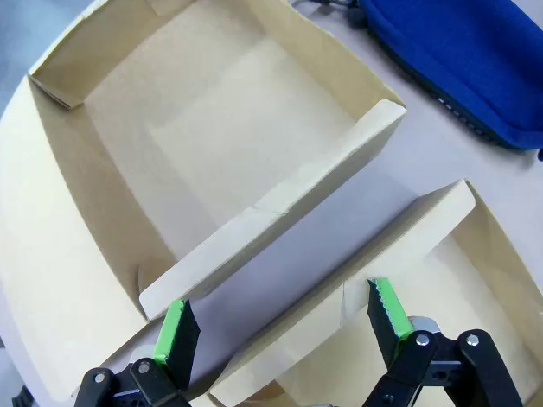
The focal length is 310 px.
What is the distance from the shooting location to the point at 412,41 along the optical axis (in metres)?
0.210

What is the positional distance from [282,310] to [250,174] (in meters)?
0.108

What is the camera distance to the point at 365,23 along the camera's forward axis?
9.57 inches

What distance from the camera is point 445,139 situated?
22.8cm

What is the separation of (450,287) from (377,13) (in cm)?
22.4

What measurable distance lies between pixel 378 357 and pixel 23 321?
28.0 cm

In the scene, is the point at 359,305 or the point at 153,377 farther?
the point at 359,305

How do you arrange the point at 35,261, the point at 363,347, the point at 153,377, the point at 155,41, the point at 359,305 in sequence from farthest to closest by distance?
the point at 155,41
the point at 363,347
the point at 35,261
the point at 359,305
the point at 153,377

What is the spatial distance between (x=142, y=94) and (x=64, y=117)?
7.5cm

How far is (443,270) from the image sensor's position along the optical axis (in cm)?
21.5

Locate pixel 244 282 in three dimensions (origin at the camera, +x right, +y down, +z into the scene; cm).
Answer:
(-2.1, 6.1, 23.8)

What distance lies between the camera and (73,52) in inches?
8.31

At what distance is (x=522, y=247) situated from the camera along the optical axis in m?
0.210

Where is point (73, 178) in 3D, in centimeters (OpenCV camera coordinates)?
(-13.7, -1.8, 18.7)

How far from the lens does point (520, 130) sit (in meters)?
0.196

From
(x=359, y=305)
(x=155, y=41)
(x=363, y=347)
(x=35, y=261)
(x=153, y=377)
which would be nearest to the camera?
(x=153, y=377)

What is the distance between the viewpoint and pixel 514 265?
6.23 inches

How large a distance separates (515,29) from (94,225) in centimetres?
34.4

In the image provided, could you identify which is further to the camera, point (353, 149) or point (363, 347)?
point (363, 347)

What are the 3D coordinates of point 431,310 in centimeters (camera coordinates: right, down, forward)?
(12.4, 8.3, 21.3)

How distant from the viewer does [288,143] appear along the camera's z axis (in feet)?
0.784

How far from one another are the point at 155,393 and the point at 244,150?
0.194 m
